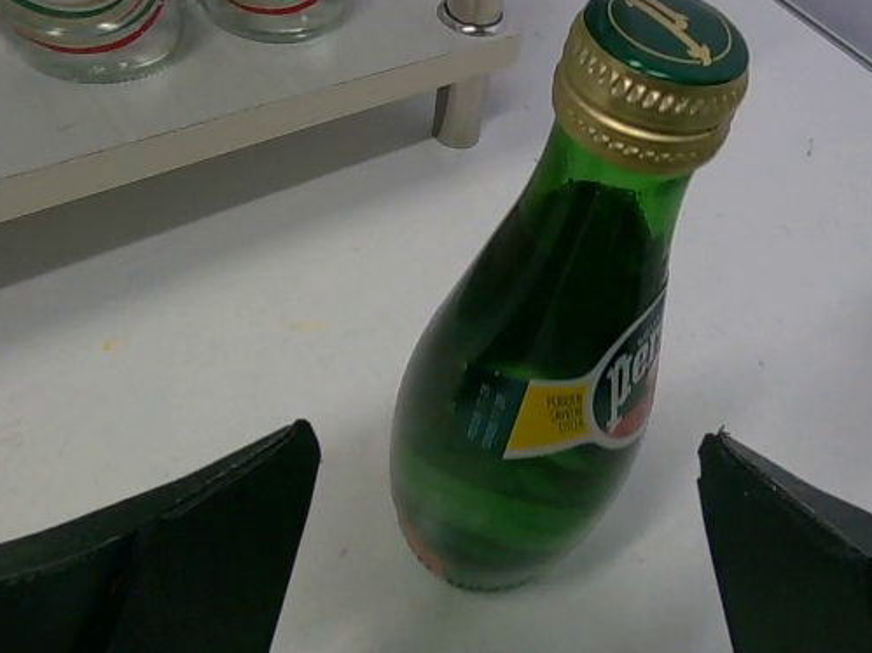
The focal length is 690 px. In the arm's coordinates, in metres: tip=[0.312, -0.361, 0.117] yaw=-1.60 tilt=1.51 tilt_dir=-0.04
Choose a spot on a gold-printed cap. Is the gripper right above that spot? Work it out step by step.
Gold-printed cap: pixel (652, 70)
Spot straight below the gripper: (505, 445)
Error right in the picture ≈ 0.005 m
Error up in the picture ≈ 0.012 m
Picture right, in the arm's axes = (cos(yaw), sin(yaw)) = (cos(-1.60), sin(-1.60)) = (-0.029, -1.000)
Picture up, in the arm's axes = (-sin(yaw), cos(yaw)) = (1.000, -0.029)
Move = error right × picture right + error up × picture up = 0.005 × (-0.029, -1.000) + 0.012 × (1.000, -0.029) = (0.012, -0.005) m
New position = tip + move = (0.312, -0.361) + (0.012, -0.005) = (0.324, -0.366) m
Distance to move = √(0.012² + (-0.005)²) = 0.013 m
Lined up (within 0.02 m)? 0.013 < 0.02, so yes
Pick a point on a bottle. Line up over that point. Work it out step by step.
Bottle: pixel (528, 381)
Spot straight below the gripper: (505, 445)
Error right in the picture ≈ 0.001 m
Error up in the picture ≈ 0.003 m
Picture right, in the arm's axes = (cos(yaw), sin(yaw)) = (cos(-1.60), sin(-1.60)) = (-0.029, -1.000)
Picture up, in the arm's axes = (-sin(yaw), cos(yaw)) = (1.000, -0.029)
Move = error right × picture right + error up × picture up = 0.001 × (-0.029, -1.000) + 0.003 × (1.000, -0.029) = (0.003, -0.001) m
New position = tip + move = (0.312, -0.361) + (0.003, -0.001) = (0.315, -0.362) m
Distance to move = √(0.003² + (-0.001)²) = 0.003 m
Lined up to begin with (within 0.02 m)? 0.003 < 0.02, so yes
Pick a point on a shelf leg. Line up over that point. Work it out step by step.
Shelf leg: pixel (470, 9)
Spot straight below the gripper: (505, 445)
Error right in the picture ≈ -0.019 m
Error up in the picture ≈ 0.219 m
Picture right, in the arm's axes = (cos(yaw), sin(yaw)) = (cos(-1.60), sin(-1.60)) = (-0.029, -1.000)
Picture up, in the arm's axes = (-sin(yaw), cos(yaw)) = (1.000, -0.029)
Move = error right × picture right + error up × picture up = -0.019 × (-0.029, -1.000) + 0.219 × (1.000, -0.029) = (0.220, 0.013) m
New position = tip + move = (0.312, -0.361) + (0.220, 0.013) = (0.532, -0.348) m
Distance to move = √(0.220² + 0.013²) = 0.220 m
Lined up to begin with (within 0.02 m)? 0.220 ≥ 0.02, so no
